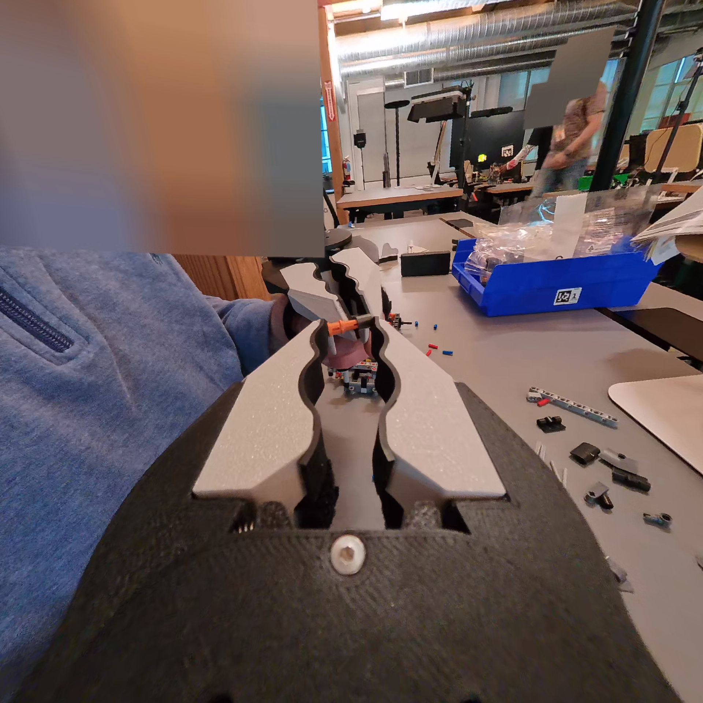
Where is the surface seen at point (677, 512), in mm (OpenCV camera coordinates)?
(262, 129, 237)

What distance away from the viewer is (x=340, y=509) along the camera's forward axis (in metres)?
0.268

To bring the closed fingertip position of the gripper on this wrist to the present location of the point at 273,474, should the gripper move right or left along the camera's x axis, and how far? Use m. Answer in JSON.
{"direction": "left", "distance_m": 0.018}

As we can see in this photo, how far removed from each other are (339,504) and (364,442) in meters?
0.076

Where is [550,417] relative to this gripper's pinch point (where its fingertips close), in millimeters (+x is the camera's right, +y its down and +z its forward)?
(218, 87, 171)

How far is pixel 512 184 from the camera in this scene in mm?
3819

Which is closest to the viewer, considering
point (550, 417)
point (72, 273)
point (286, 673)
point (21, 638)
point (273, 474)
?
point (286, 673)

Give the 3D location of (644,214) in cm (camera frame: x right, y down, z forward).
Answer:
(44.0, -20.6, 44.3)

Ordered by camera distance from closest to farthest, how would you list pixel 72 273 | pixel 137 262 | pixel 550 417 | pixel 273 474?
1. pixel 273 474
2. pixel 72 273
3. pixel 137 262
4. pixel 550 417

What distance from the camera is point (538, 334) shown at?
0.486 meters

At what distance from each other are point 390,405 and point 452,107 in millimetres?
2103

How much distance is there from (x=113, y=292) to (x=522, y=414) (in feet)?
1.375

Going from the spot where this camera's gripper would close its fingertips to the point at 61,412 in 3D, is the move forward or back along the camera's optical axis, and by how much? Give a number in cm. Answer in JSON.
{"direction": "forward", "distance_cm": 2.2}

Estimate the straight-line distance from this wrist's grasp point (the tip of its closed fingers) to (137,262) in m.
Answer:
0.225

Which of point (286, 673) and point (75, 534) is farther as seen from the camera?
point (75, 534)

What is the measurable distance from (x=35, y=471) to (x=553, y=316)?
26.07 inches

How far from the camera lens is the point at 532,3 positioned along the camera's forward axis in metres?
4.635

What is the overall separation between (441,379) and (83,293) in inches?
10.17

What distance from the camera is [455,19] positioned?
4.739 metres

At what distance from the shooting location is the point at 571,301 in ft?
1.739

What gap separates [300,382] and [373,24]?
696.1 cm

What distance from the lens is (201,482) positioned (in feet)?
0.211

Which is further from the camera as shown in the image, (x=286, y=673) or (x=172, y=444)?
(x=172, y=444)

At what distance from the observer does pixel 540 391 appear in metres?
0.361

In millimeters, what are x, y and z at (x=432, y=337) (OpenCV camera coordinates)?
(142, -25, 515)

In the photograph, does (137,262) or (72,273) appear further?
(137,262)

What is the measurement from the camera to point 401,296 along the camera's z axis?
69.0 cm
